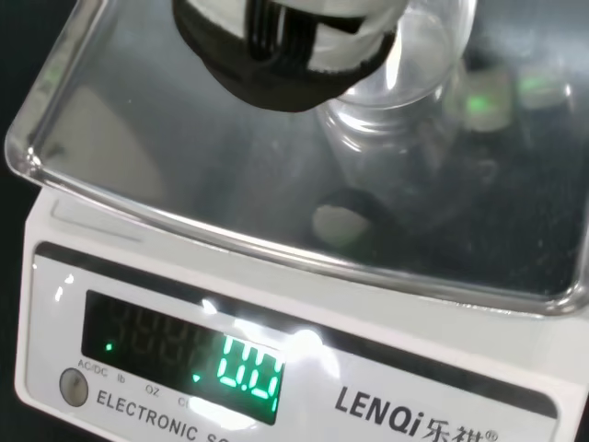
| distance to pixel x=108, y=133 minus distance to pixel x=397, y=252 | 29 mm |
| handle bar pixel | not in this picture |
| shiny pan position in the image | x=166, y=174 |
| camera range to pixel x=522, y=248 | 151 mm |
